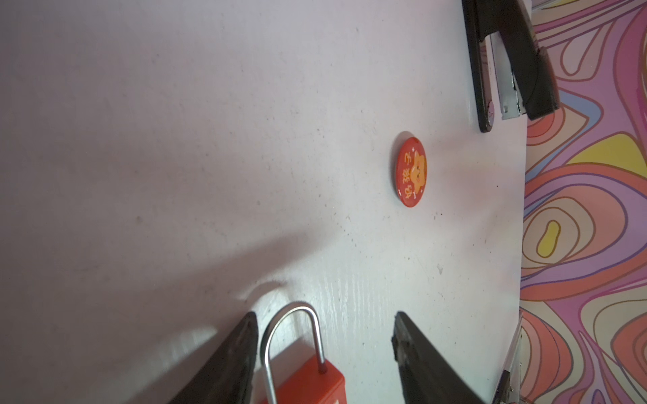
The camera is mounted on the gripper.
Question: Does reaching the lock with the camera take a longer move than reaching the black stapler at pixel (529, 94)?
Answer: no

Question: After trading the spots of the lock and the black stapler, which way would the lock have moved in the picture, right or left?
Answer: right

Question: Is it untrue that the black stapler is not right of the round red badge?
Answer: yes

Question: If this image loads line by line from the bottom up, which of the black stapler or the round red badge appears on screen first?
Answer: the round red badge

